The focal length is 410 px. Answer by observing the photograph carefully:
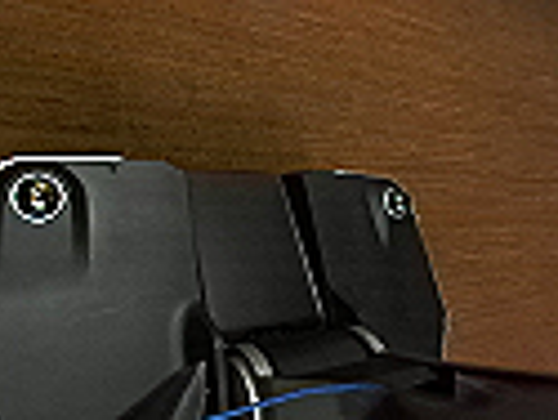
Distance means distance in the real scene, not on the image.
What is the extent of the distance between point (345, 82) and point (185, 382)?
96.9cm

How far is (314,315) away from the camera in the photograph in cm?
58.8

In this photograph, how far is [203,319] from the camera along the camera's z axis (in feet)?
1.574

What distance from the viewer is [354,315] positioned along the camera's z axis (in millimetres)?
587

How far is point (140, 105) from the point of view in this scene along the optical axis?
82.8 cm

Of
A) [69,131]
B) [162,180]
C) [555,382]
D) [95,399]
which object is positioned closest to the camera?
[555,382]

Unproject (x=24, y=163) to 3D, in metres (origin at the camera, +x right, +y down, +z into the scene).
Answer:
(-0.287, -0.053, 0.446)

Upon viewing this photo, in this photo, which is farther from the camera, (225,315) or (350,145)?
(350,145)

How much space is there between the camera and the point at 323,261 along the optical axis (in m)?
0.596

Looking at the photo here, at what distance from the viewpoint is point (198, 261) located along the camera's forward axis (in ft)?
1.776

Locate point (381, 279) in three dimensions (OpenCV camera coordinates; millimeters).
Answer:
(160, 109, 643)

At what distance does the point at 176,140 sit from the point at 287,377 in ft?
1.541

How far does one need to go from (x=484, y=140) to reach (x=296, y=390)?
43.50 inches

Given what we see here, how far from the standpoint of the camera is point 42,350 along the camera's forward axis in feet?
1.340

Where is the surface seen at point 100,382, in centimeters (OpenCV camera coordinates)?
(-18.9, 18.2, 42.2)

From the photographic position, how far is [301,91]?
0.899m

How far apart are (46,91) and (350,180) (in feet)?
1.976

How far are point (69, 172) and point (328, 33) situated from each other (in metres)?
0.774

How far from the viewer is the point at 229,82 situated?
2.949 ft

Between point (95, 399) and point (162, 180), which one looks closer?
point (95, 399)

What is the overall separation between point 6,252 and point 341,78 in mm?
813

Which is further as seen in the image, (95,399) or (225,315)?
(225,315)

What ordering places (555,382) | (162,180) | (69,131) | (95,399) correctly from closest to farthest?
(555,382) < (95,399) < (162,180) < (69,131)
